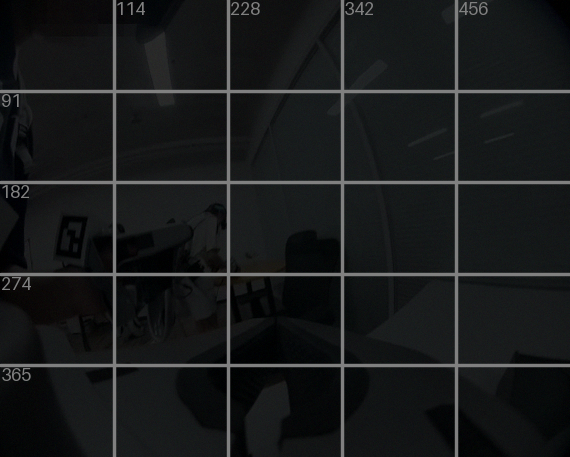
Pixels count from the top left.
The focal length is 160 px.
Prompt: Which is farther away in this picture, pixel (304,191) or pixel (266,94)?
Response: Pixel (266,94)

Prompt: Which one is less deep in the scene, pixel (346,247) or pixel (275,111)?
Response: Pixel (346,247)

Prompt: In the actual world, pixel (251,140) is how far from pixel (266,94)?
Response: 85 cm

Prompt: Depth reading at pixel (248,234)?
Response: 273 cm

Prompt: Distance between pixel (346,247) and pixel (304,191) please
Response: 63 cm

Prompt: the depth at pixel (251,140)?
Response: 245 cm

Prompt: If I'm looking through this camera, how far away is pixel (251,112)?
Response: 223 cm

